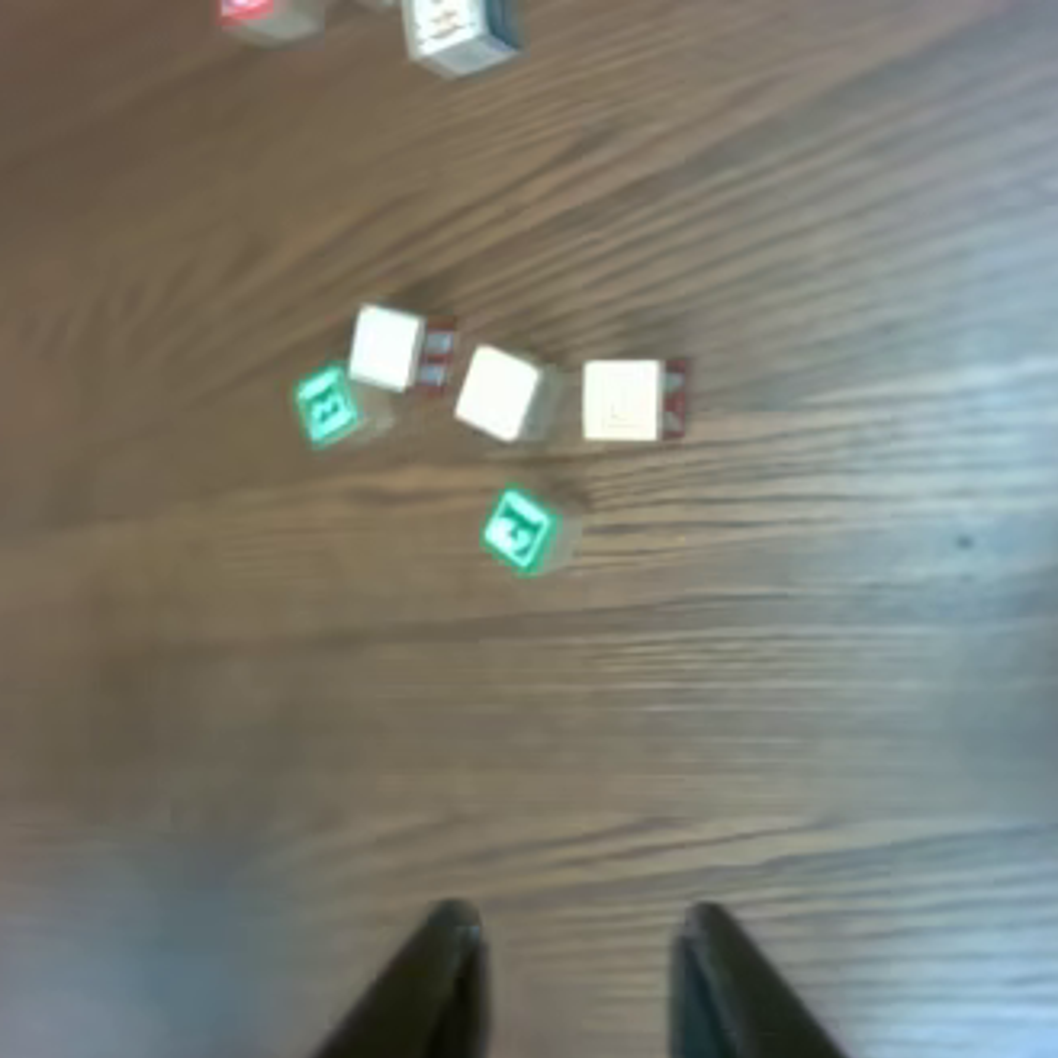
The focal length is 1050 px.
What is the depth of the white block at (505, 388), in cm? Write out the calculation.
True span ≈ 3.2 cm
Edge pixels: (490, 435), (515, 359)
Apparent span = √((515 − 490)² + (435 − 359)²) = 80 px
Distance from the camera = focal length × true span / apparent span = 1050 × 3.2 / 80 = 42.0 cm
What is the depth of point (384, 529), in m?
0.489
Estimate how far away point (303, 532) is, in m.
0.511
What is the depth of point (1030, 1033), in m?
0.386
